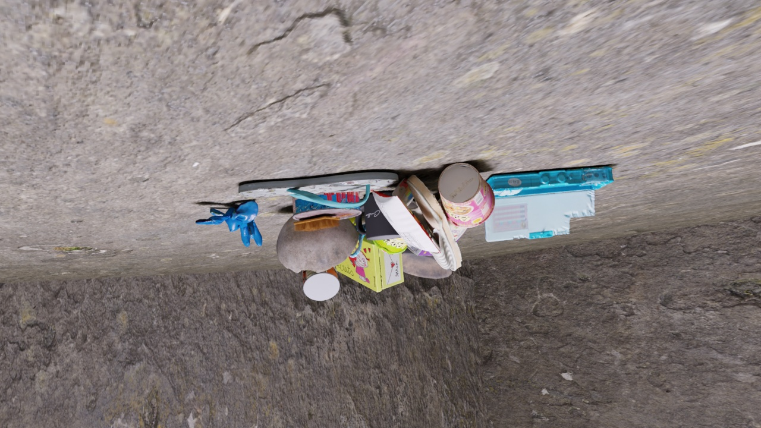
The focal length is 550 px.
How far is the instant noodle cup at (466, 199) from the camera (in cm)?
92.2
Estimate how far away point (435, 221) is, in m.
0.984
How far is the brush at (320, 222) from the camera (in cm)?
103.9
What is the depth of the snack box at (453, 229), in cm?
118.4
